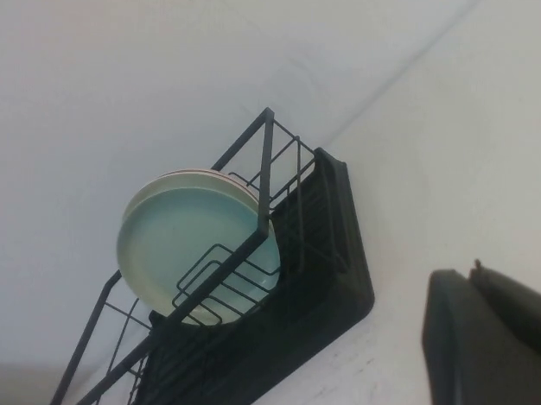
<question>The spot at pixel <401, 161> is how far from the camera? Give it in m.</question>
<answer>0.585 meters</answer>
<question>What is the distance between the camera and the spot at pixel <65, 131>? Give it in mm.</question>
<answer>741 millimeters</answer>
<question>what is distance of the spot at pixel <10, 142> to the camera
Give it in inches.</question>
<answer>29.3 inches</answer>
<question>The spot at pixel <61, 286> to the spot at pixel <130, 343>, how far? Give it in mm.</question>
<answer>145 millimeters</answer>
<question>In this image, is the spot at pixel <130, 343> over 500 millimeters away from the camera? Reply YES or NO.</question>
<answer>YES</answer>
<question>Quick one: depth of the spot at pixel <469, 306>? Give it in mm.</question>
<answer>95 millimeters</answer>
